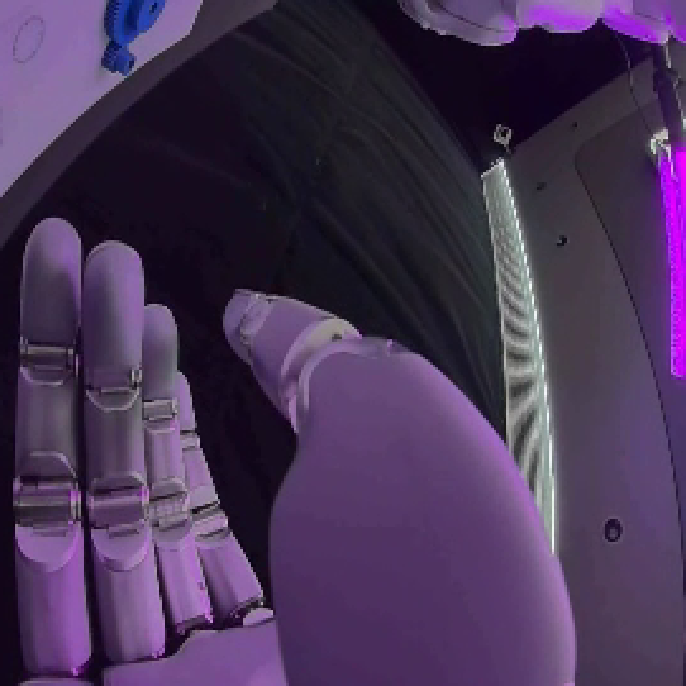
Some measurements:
Q: Which is at a greater distance from the camera, pixel (502, 206) or pixel (436, 213)?
A) pixel (436, 213)
B) pixel (502, 206)
A: B) pixel (502, 206)
Q: Which is at a greater distance from the camera, pixel (355, 183) or pixel (401, 74)?
A) pixel (355, 183)
B) pixel (401, 74)
A: B) pixel (401, 74)
Q: Which is at a greater distance from the camera, pixel (234, 46) or pixel (570, 378)?
A) pixel (570, 378)
B) pixel (234, 46)
A: A) pixel (570, 378)
Q: Between pixel (436, 213) and pixel (348, 256), how far is it?
A) 0.15m
B) 0.51m
C) 0.28m
D) 0.92m
A: D) 0.92m
